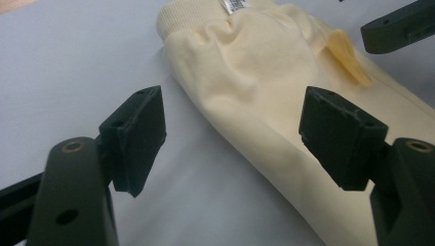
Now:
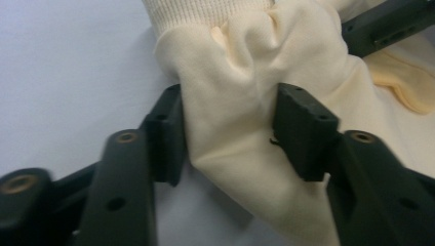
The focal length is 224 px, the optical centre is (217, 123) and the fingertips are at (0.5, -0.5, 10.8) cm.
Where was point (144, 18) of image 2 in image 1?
[158, 41]
